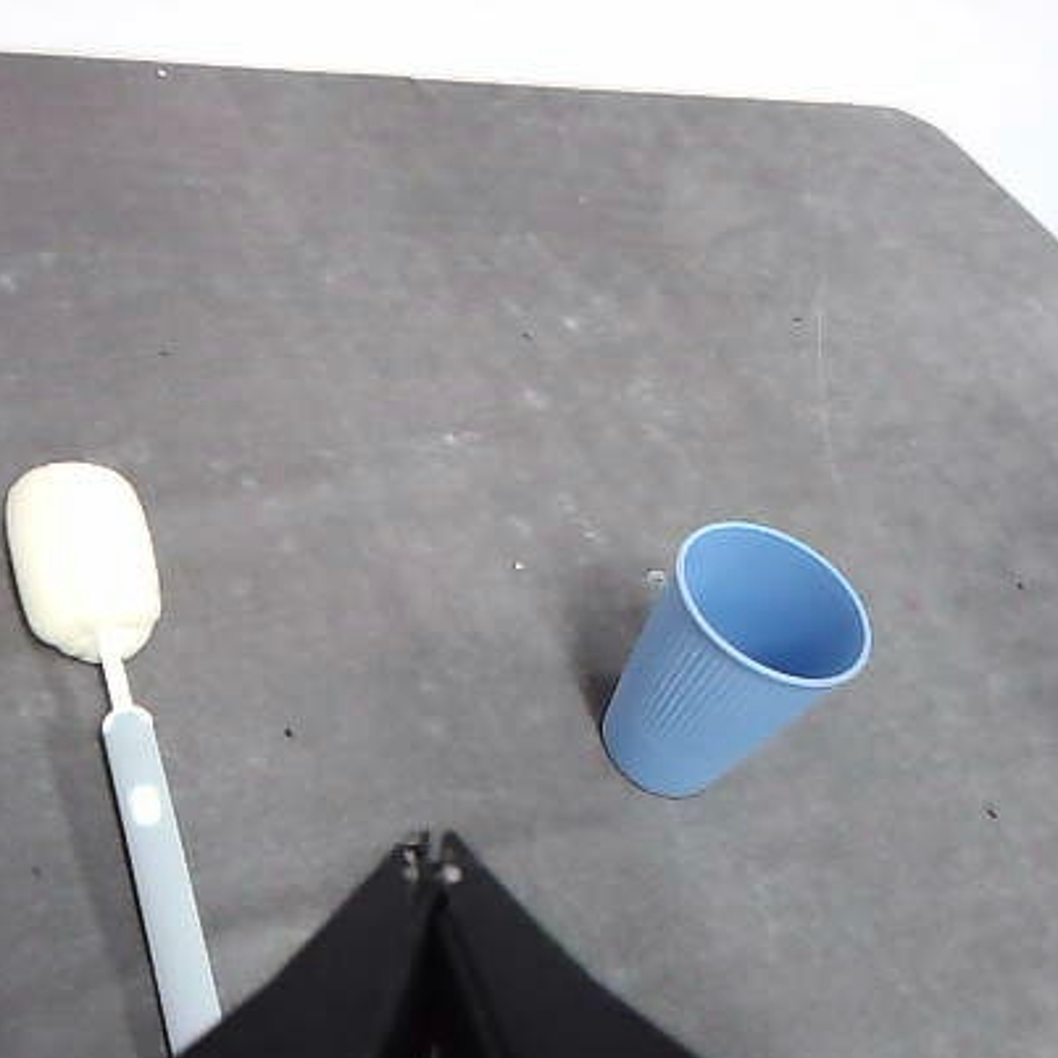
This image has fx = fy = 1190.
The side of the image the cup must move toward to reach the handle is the left.
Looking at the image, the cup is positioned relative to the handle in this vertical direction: up.
